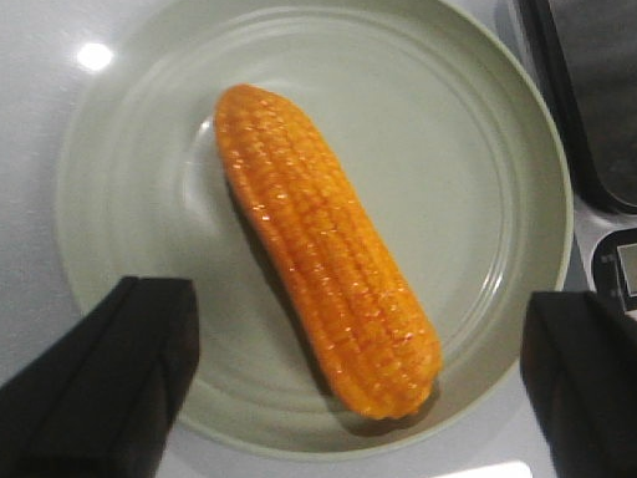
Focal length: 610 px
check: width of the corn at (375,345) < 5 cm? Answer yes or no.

Yes

